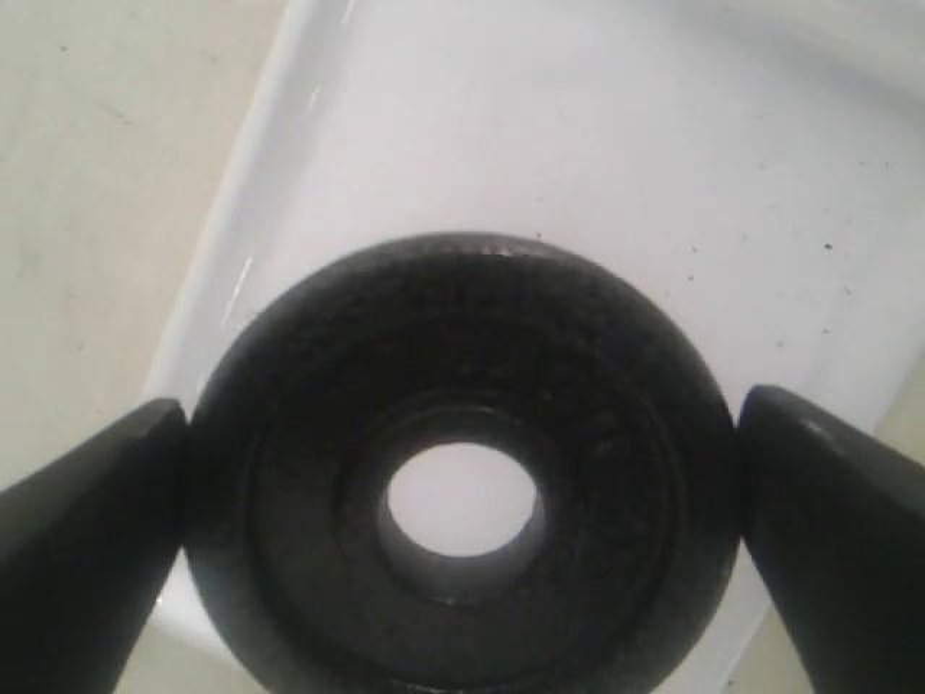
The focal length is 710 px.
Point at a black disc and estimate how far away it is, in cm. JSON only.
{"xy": [502, 343], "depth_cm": 10.2}
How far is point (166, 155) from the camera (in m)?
0.235
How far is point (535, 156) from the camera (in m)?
0.220
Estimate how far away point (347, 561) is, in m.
0.105
